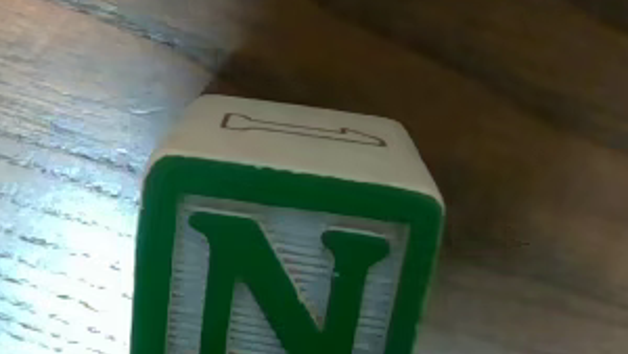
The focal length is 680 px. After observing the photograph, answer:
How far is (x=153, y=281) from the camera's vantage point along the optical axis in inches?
2.71

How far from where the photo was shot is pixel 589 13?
93 mm

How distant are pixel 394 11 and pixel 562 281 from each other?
4.5cm

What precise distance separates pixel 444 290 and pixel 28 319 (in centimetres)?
6.5

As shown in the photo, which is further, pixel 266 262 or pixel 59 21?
pixel 59 21

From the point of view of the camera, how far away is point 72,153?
9.7cm

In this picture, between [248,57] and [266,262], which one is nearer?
[266,262]

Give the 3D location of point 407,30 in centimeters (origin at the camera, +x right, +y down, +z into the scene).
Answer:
(1.1, -1.9, 9.3)

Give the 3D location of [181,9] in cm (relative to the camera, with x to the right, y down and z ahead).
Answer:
(-1.8, -2.3, 9.1)

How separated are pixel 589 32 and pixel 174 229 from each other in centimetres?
5.9

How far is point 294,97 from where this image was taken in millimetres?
95

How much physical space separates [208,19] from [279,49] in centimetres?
1.0

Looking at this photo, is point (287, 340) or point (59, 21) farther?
point (59, 21)

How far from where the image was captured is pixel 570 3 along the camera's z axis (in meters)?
0.092

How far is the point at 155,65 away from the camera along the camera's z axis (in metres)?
0.093

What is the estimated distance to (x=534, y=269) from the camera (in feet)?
0.337

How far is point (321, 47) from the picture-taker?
0.093 m

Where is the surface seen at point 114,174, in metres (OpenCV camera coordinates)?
(-0.030, 0.000, 0.098)

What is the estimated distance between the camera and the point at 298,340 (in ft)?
0.233

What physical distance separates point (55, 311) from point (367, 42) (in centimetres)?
6.3
